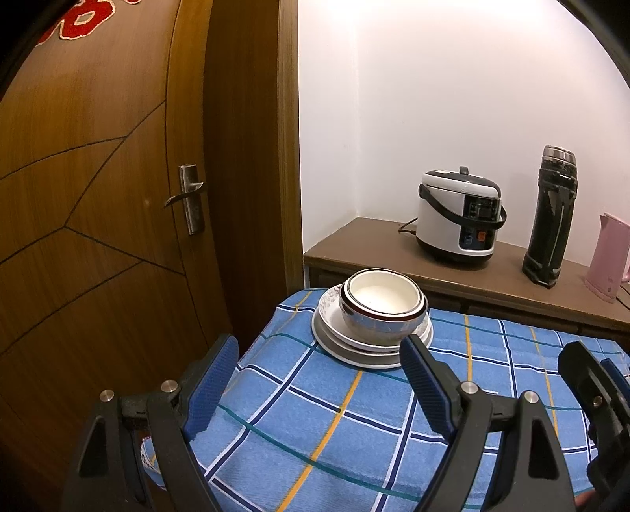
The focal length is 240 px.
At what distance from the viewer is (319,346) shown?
35.2cm

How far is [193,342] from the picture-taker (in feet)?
1.77

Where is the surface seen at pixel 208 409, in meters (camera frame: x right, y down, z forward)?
(-0.041, 0.051, 0.073)

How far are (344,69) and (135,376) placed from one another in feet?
3.17

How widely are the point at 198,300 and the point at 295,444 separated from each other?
0.45m

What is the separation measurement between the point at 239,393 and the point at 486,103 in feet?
3.23

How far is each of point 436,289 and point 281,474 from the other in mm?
415

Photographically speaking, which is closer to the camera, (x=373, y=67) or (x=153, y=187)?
(x=153, y=187)

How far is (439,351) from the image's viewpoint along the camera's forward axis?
12.90 inches

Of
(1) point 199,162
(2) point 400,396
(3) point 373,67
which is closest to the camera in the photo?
(2) point 400,396

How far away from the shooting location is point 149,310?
415mm

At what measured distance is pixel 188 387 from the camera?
0.227ft

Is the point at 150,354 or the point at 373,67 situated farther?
the point at 373,67

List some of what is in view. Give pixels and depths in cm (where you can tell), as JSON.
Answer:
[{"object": "blue checked tablecloth", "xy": [335, 425], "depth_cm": 23.1}, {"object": "wooden door", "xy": [99, 197]}]

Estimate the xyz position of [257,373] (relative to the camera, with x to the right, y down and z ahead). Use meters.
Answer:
(-0.080, 0.138, 0.301)

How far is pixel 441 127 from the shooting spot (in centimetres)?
61.1

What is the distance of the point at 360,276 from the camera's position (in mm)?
361

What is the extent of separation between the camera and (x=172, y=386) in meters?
0.07
